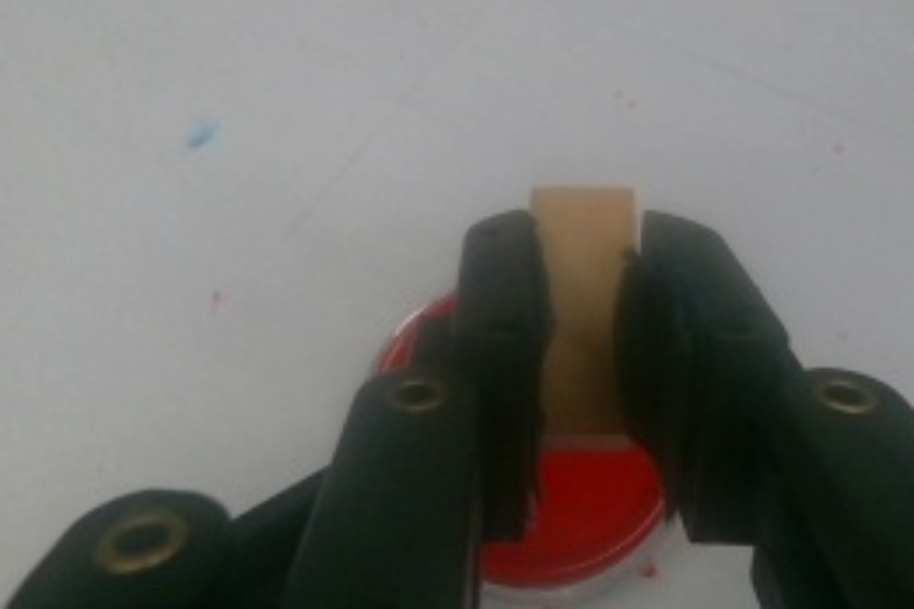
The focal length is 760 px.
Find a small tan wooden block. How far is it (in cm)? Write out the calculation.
Position in the image: (583, 246)
Edges: (584, 187), (584, 439)
Size in the image = 439 − 187 = 252 px
Real size ≈ 3.2 cm
Distance = focal length × real size ÷ size in the image = 760 × 3.2 ÷ 252 = 9.7 cm
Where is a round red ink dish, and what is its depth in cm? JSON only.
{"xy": [576, 516], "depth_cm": 16.7}
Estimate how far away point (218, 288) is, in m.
0.21
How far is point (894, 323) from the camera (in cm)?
21.8
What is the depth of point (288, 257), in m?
0.21
